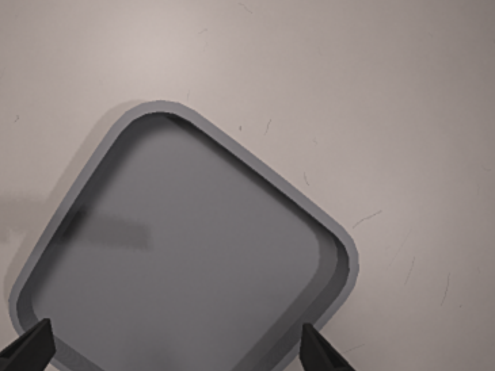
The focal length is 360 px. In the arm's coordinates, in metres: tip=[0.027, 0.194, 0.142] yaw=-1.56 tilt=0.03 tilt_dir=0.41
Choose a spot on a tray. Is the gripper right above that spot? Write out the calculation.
Tray: at (181, 272)
Spot straight below the gripper: (190, 257)
Offset right in the picture ≈ -0.005 m
Offset up in the picture ≈ -0.009 m
Picture right, in the arm's axes = (cos(yaw), sin(yaw)) = (cos(-1.56), sin(-1.56)) = (0.011, -1.000)
Picture up, in the arm's axes = (-sin(yaw), cos(yaw)) = (1.000, 0.011)
Move = offset right × picture right + offset up × picture up = -0.005 × (0.011, -1.000) + (-0.009) × (1.000, 0.011) = (-0.009, 0.005) m
Target = tip + move = (0.027, 0.194) + (-0.009, 0.005) = (0.018, 0.199) m
Distance to move = √((-0.009)² + 0.005²) = 0.010 m
Lined up (within 0.02 m)? 0.010 < 0.02, so yes
